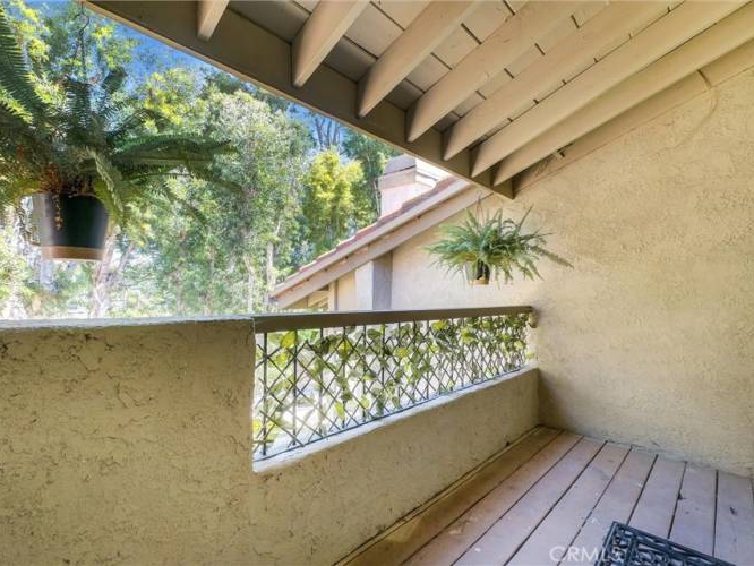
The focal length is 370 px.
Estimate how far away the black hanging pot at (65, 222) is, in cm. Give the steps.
Opposite edges: (32, 221), (108, 221)
Real size ≈ 20.4 cm
Apparent size = 108 − 32 = 76 px
Depth = focal length × real size ÷ apparent size = 370 × 20.4 ÷ 76 = 99.3 cm
